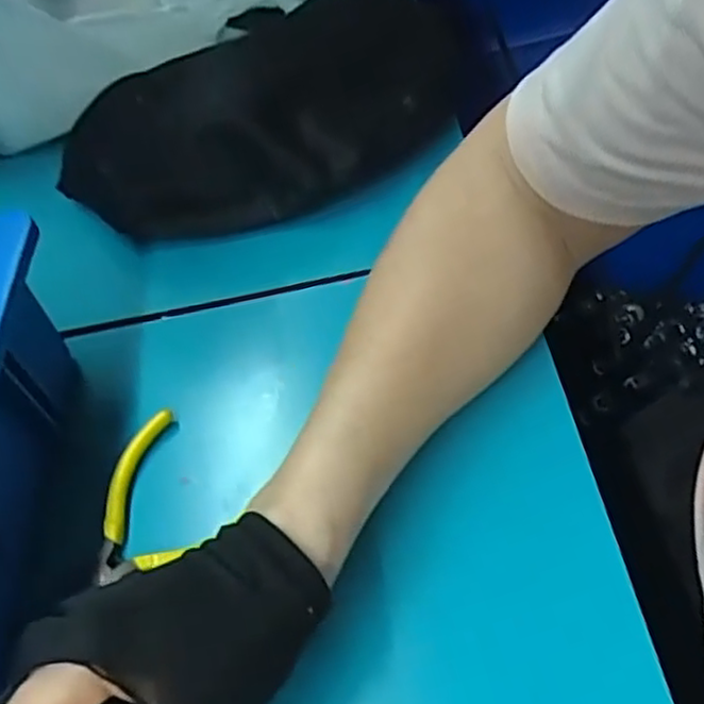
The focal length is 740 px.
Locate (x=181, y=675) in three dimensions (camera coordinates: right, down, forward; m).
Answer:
(-0.054, 0.103, 0.235)

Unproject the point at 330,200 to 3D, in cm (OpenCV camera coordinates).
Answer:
(-1.3, -9.3, 45.4)

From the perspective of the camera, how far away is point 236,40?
477 mm

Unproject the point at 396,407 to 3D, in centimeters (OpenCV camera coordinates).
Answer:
(1.8, 2.3, 31.2)

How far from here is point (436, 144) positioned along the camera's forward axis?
18.75 inches

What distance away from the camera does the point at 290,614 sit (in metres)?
0.252

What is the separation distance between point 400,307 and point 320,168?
164 mm

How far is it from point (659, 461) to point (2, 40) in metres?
0.464

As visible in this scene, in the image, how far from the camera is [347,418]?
29.7 cm

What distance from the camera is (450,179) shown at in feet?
1.133

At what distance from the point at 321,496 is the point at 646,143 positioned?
0.589 ft

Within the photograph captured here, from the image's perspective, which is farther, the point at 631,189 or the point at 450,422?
the point at 450,422

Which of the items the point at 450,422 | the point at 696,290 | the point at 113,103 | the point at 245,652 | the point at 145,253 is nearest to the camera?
the point at 245,652

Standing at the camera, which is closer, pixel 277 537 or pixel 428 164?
pixel 277 537

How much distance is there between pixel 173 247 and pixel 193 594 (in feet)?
0.856

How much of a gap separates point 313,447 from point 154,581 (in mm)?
76

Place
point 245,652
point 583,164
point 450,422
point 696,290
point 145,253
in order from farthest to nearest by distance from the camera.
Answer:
point 696,290
point 145,253
point 450,422
point 583,164
point 245,652

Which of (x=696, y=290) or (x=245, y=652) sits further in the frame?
(x=696, y=290)

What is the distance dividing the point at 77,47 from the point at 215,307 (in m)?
0.166

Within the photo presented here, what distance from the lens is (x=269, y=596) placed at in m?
0.249

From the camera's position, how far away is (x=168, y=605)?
0.819 feet

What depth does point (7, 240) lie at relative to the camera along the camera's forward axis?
33.9 centimetres

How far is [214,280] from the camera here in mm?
480
